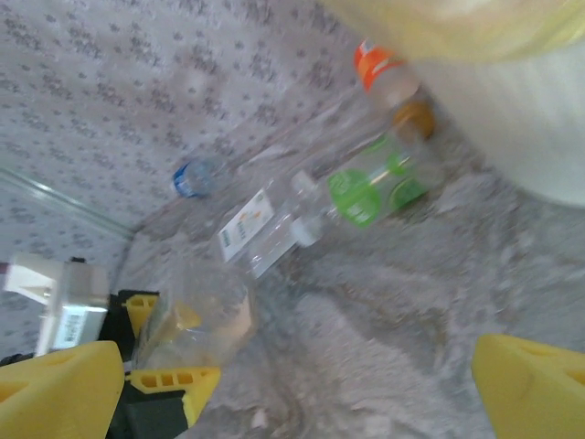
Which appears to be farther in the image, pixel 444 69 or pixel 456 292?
pixel 456 292

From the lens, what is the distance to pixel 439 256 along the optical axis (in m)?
0.302

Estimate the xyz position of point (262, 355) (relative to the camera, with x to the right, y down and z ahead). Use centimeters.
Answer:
(-3.4, 14.8, 39.0)

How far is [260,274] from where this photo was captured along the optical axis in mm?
458

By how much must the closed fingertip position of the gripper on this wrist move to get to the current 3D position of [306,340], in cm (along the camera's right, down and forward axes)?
(1.2, 8.5, 26.4)

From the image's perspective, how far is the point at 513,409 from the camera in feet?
0.257

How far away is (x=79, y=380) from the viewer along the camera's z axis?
7.7cm

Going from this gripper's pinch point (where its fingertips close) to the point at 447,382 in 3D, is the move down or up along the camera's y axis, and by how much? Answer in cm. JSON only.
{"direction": "down", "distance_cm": 8.0}

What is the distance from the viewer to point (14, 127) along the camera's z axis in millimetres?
664

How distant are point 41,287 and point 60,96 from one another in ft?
1.708

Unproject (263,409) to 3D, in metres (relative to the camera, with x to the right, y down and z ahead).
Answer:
(-0.030, 0.189, 0.354)

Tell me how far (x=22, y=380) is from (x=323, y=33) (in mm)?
499

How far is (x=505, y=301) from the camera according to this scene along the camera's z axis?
250 millimetres

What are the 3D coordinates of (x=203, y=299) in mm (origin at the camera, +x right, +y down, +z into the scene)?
(-62, 54, 244)

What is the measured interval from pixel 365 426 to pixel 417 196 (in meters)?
0.201

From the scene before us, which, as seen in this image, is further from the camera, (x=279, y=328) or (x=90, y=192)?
(x=90, y=192)

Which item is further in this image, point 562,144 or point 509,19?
point 562,144

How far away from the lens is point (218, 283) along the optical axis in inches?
9.96

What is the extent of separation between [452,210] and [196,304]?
0.227 metres

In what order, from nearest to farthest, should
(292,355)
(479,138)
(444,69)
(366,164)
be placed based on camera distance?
(444,69) → (479,138) → (366,164) → (292,355)

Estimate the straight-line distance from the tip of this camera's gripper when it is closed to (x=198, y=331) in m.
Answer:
0.163

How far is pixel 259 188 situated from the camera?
0.566 m

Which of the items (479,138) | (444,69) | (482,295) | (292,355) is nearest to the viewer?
(444,69)

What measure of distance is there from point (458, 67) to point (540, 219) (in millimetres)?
160

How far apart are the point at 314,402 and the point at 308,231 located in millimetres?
162

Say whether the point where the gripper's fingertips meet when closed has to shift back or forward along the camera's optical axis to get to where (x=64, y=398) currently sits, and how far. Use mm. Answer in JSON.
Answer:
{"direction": "back", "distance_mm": 21}

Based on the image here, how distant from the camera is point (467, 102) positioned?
0.193 meters
